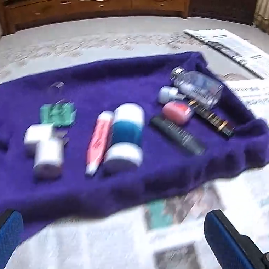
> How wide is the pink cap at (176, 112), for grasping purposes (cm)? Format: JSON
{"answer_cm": 3.6}
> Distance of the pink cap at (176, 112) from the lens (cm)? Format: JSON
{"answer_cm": 25.5}
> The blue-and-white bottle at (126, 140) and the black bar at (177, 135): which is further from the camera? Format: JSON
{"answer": "black bar"}
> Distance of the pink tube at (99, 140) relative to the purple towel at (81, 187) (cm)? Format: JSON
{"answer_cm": 7.4}
